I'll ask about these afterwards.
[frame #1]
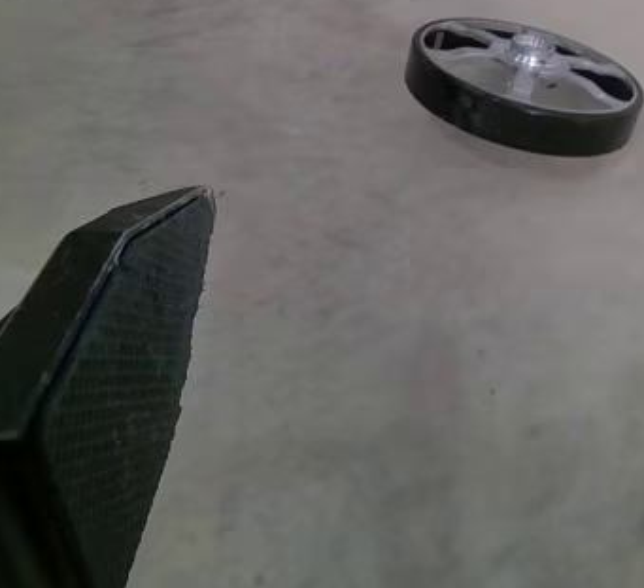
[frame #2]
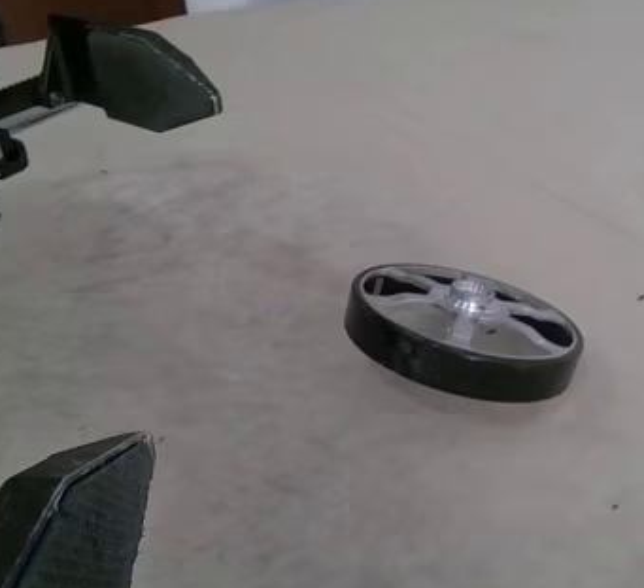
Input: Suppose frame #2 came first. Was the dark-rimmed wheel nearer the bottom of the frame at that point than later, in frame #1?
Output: yes
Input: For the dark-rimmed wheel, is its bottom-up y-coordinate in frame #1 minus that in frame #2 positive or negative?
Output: positive
